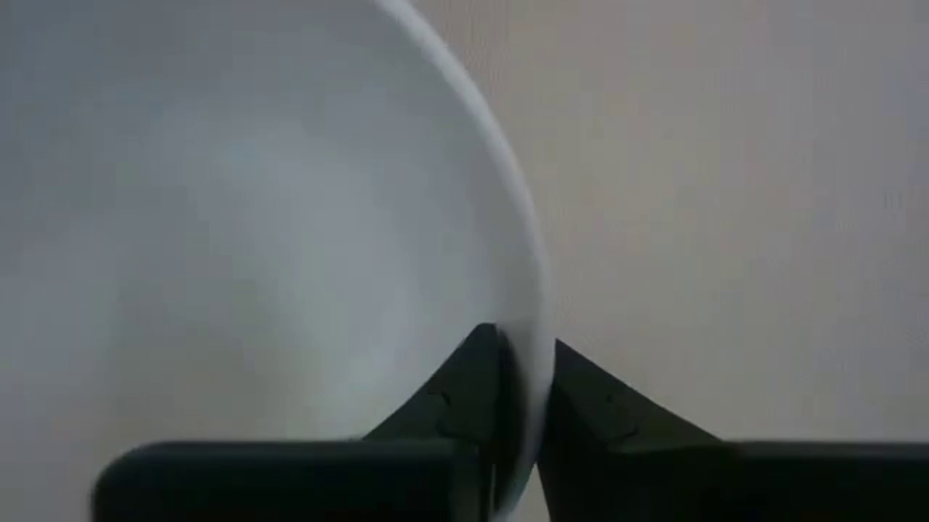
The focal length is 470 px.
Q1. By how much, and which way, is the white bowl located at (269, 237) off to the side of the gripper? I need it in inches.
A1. 2.9 inches to the left.

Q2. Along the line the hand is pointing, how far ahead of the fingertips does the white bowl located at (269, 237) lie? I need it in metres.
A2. 0.050 metres.

